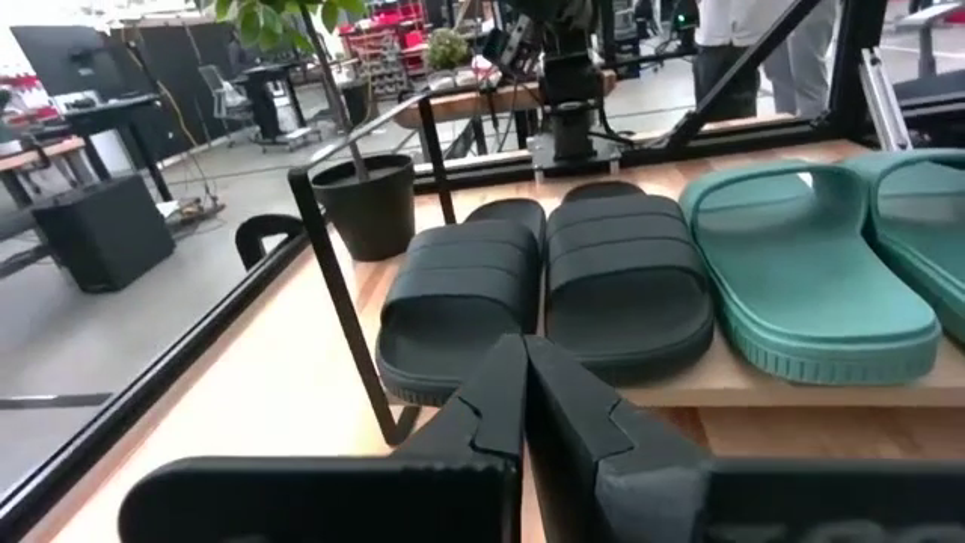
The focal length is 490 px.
Q: In a mirror-image copy of the picture, is the black slide at (463, 293) farther left than the teal slide at (830, 323)?
A: no
Q: If a tape measure were stretched from the black slide at (463, 293) to the teal slide at (830, 323), which way would it unroll in the image, right or left?
A: right
